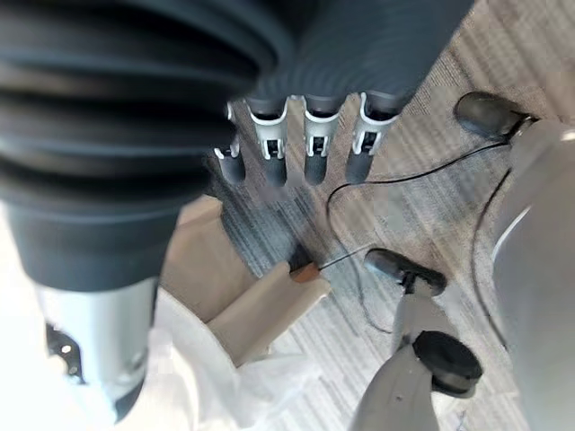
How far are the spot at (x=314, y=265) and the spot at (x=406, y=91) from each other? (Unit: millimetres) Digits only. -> 697
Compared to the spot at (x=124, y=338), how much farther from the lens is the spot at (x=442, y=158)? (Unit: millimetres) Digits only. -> 506
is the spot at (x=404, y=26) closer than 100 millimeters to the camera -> Yes
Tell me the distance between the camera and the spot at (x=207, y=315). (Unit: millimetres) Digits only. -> 495
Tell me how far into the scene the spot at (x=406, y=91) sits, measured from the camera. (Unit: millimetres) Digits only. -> 95
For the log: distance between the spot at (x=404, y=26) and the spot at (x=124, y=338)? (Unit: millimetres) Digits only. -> 103
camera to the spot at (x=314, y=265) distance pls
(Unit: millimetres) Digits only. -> 774
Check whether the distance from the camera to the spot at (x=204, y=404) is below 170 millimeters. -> No
